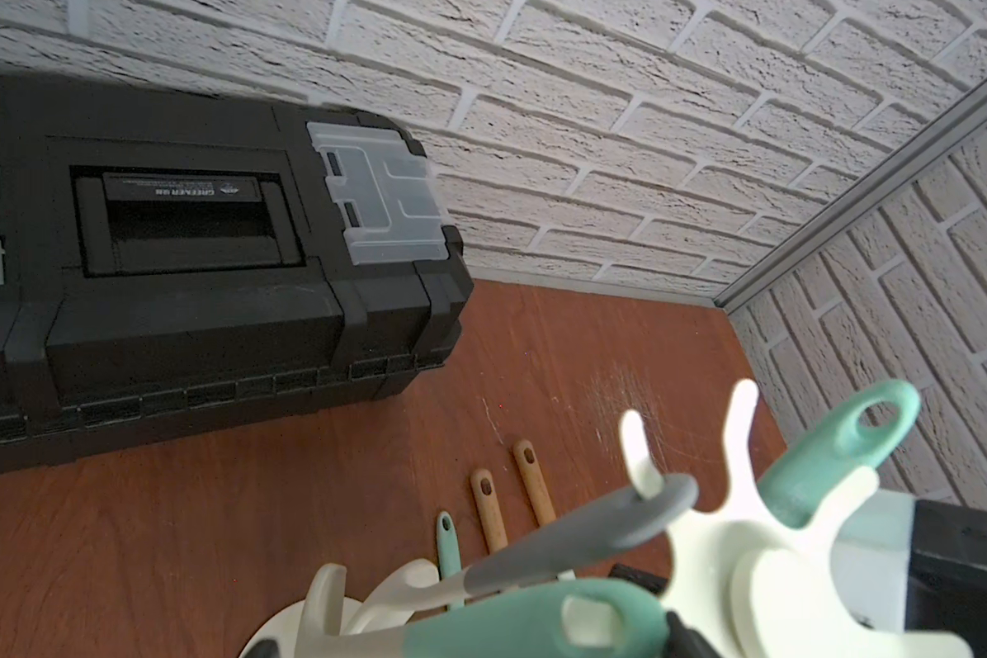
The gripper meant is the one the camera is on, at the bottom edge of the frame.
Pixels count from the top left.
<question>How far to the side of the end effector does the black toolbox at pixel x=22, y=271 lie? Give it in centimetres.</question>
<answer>Left 24.5cm</answer>
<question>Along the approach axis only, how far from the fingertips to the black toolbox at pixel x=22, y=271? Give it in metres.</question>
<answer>About 0.219m</answer>
